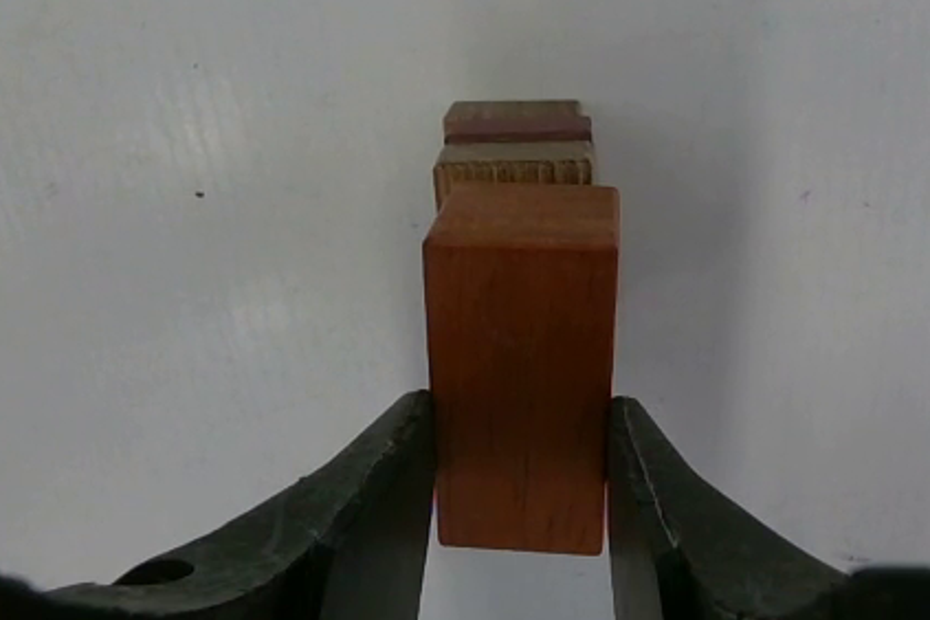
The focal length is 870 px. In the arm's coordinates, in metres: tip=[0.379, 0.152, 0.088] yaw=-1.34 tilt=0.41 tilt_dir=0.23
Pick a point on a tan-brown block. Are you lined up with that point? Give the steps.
Tan-brown block: pixel (517, 256)
Going straight down, the gripper lands at: (519, 414)
Error right in the picture ≈ 0.000 m
Error up in the picture ≈ 0.030 m
Picture right, in the arm's axes = (cos(yaw), sin(yaw)) = (cos(-1.34), sin(-1.34)) = (0.229, -0.973)
Picture up, in the arm's axes = (-sin(yaw), cos(yaw)) = (0.973, 0.229)
Move = error right · picture right + error up · picture up = 0.000 · (0.229, -0.973) + 0.030 · (0.973, 0.229) = (0.029, 0.007) m
Target = tip + move = (0.379, 0.152) + (0.029, 0.007) = (0.408, 0.159) m
Distance to move = √(0.029² + 0.007²) = 0.030 m
Lined up (within 0.02 m)? 0.030 ≥ 0.02, so no
